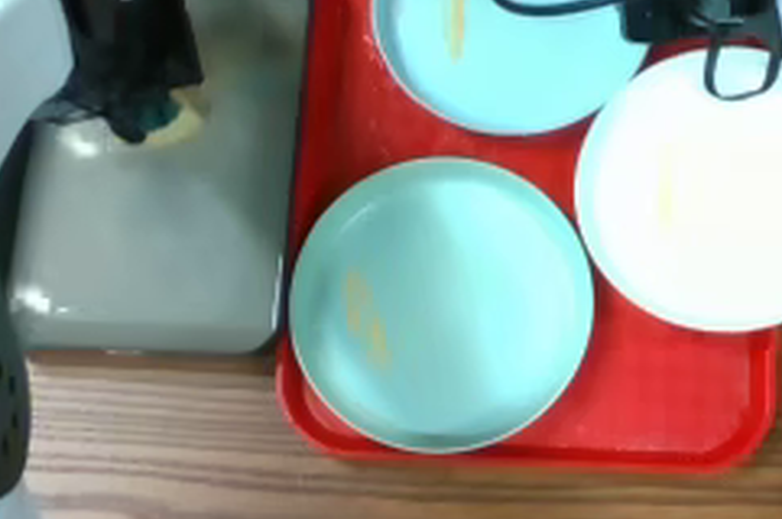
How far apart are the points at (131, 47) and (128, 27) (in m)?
0.012
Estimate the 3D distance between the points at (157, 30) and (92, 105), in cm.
5.7
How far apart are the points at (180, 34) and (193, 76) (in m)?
0.026
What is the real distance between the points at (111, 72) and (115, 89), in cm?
3.3
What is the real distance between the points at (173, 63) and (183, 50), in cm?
0.9
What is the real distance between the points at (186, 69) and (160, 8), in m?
0.039
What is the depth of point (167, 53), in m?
0.856
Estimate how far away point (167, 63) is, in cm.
85.6
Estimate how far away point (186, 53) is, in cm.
85.6
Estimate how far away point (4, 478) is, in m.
0.511
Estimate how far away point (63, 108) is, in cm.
85.5
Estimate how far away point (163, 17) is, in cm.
85.7
